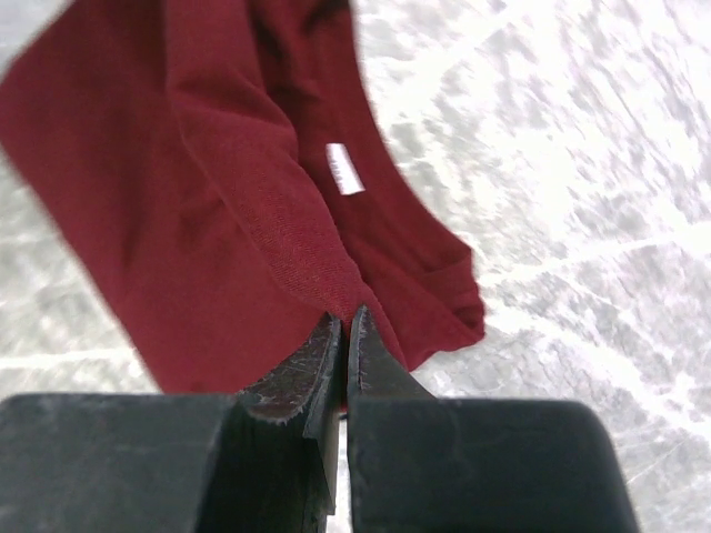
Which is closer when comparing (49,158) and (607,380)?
(49,158)

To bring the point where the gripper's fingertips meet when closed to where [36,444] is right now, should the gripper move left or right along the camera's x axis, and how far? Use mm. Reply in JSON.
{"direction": "left", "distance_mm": 19}

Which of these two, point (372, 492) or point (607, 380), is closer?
point (372, 492)

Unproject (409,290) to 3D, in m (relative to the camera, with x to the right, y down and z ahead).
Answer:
(0.025, 0.014, 0.241)

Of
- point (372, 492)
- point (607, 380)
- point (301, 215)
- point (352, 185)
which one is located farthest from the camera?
point (607, 380)

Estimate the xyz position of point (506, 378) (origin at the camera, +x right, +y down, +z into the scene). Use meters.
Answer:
(0.087, 0.070, 0.266)

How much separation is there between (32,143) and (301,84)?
0.501 ft

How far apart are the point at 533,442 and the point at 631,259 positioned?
0.874ft

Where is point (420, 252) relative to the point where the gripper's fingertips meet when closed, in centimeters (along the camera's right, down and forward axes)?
(3.7, -2.5, 9.4)

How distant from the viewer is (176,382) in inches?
10.00

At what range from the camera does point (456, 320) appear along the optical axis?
9.71 inches

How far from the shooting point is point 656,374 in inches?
10.29

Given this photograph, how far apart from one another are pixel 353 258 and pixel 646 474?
0.748ft

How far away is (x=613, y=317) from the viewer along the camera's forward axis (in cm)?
25.9

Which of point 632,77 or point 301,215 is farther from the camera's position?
point 632,77

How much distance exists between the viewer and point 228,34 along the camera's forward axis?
0.207 meters

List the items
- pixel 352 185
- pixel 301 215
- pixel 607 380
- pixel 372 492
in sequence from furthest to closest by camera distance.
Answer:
pixel 607 380
pixel 352 185
pixel 301 215
pixel 372 492

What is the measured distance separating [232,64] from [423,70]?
0.350ft

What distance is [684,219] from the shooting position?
9.87 inches

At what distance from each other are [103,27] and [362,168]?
155 mm

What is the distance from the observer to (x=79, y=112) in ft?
0.774

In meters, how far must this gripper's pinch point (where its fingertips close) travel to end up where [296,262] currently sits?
0.026

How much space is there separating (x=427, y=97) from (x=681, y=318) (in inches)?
7.86

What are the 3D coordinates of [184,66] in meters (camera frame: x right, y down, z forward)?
(-0.082, -0.090, 0.197)

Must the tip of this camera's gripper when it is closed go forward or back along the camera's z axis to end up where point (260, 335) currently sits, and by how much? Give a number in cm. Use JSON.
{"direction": "forward", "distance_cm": 9.5}

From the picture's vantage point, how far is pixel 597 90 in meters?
0.245

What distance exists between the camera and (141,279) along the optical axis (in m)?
0.246
